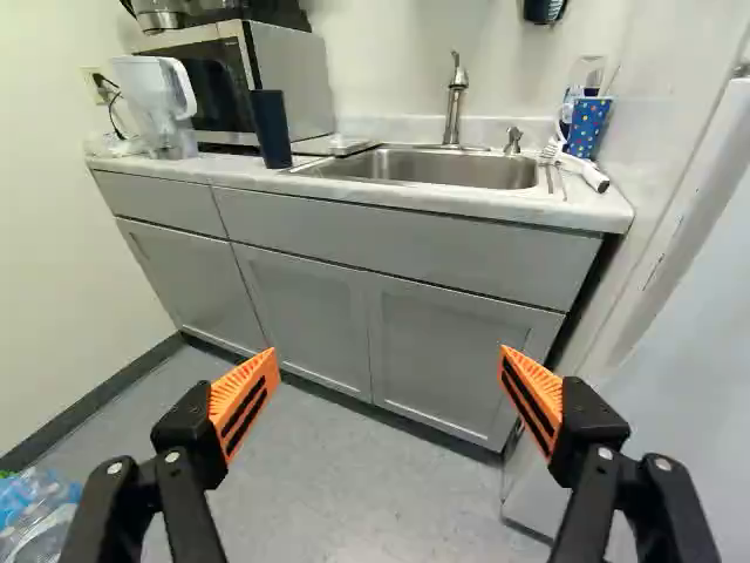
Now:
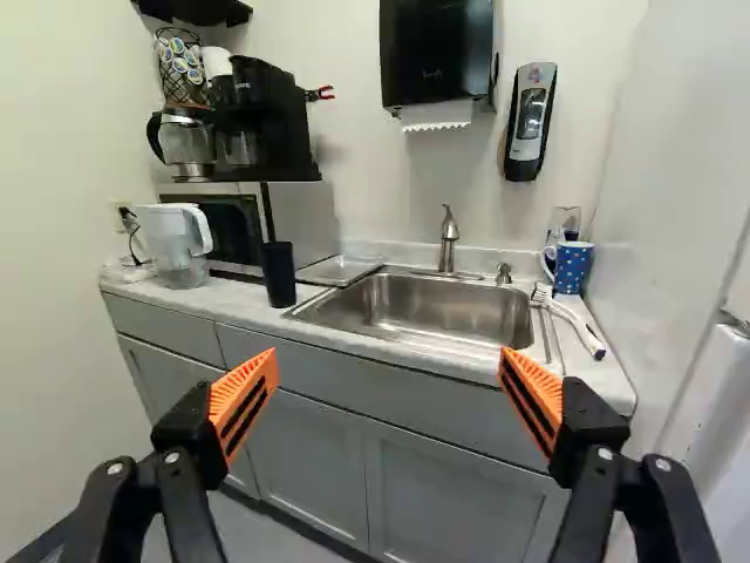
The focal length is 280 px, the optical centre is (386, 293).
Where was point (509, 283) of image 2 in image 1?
[517, 153]
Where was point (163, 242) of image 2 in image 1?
[143, 101]
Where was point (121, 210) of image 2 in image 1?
[95, 77]
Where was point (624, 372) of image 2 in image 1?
[624, 198]
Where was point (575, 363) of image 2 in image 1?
[578, 198]
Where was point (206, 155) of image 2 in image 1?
[179, 1]
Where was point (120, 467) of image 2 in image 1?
on the gripper
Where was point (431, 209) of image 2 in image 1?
[436, 70]
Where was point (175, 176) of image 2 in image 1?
[146, 29]
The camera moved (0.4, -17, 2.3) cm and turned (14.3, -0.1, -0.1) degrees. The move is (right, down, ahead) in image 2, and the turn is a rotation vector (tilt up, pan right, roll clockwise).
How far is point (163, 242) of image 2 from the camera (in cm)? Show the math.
Same point in image 1: (143, 101)
Lens distortion: too large to triangulate
Estimated depth ~ 80.4 cm
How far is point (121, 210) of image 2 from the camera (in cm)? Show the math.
Same point in image 1: (95, 77)
Lens distortion: too large to triangulate
Estimated depth ~ 98.1 cm
